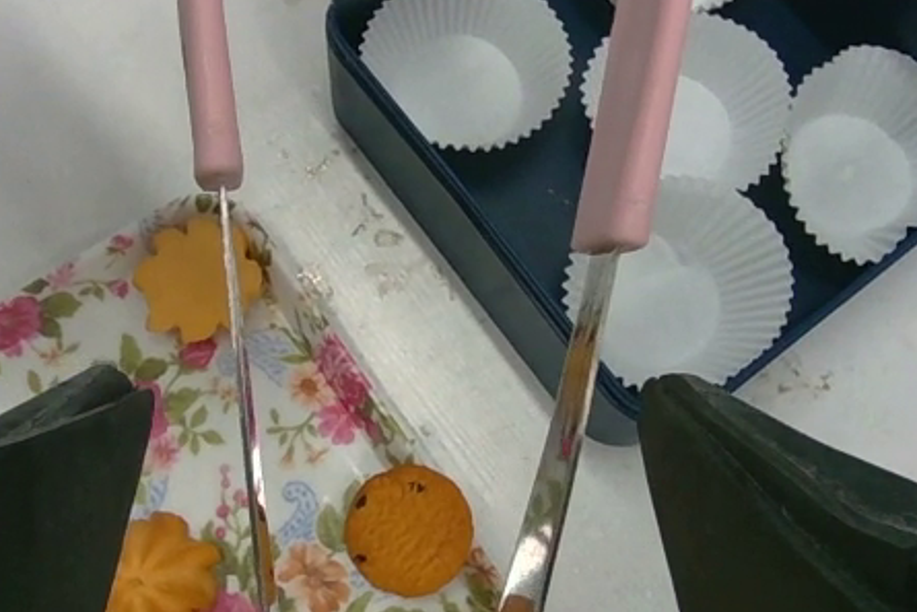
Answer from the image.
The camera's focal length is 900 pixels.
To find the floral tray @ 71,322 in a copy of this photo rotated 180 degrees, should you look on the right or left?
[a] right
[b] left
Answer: [a]
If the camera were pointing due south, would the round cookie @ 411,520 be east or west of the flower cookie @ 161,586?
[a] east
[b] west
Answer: [b]
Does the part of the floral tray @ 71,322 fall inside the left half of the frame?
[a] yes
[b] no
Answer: [a]
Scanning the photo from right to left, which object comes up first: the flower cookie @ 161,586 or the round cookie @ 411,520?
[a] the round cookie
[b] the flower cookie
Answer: [a]
